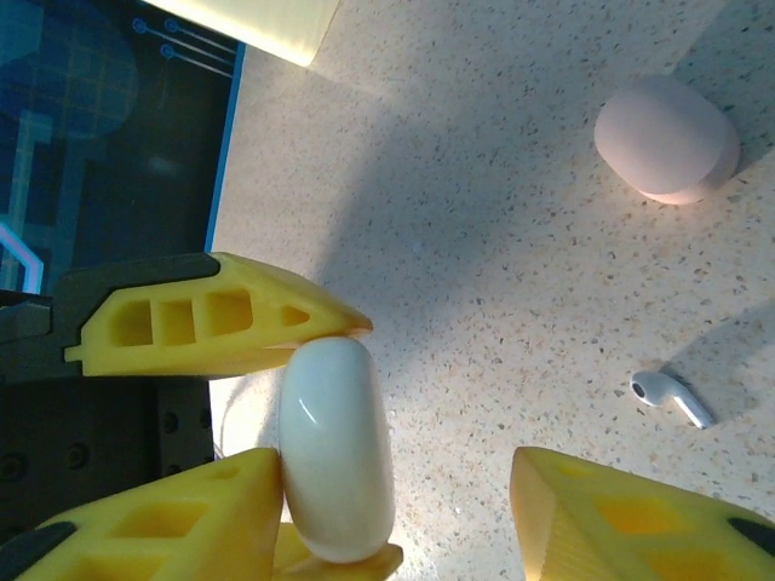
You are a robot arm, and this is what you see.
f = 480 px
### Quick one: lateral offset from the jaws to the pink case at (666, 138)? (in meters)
0.110 m right

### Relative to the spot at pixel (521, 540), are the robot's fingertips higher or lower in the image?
Higher

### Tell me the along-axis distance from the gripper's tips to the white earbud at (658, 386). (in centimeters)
Approximately 9.1 cm

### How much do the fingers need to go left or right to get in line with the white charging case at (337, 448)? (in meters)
0.011 m left

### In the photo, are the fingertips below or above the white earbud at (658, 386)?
Below

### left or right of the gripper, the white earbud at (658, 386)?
Right

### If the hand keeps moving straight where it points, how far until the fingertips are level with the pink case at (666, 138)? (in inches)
Approximately 5.1 in

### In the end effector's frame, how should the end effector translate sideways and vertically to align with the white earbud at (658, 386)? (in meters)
0.110 m right; 0.048 m down

